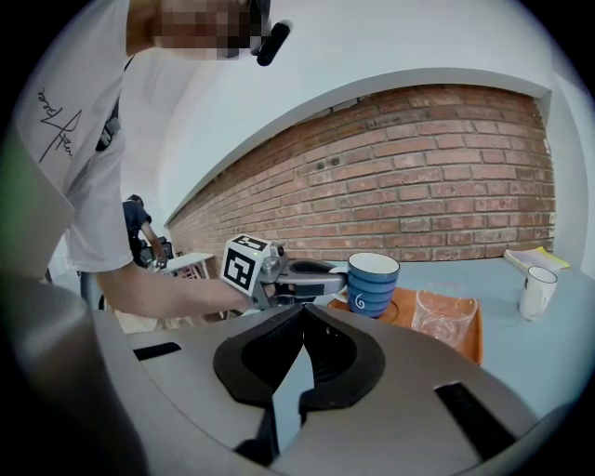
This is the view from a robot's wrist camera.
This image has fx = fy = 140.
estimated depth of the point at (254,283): 7 in
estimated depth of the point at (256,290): 8 in
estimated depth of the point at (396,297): 9 in
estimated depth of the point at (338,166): 21 in
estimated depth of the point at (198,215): 54 in
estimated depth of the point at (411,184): 16 in
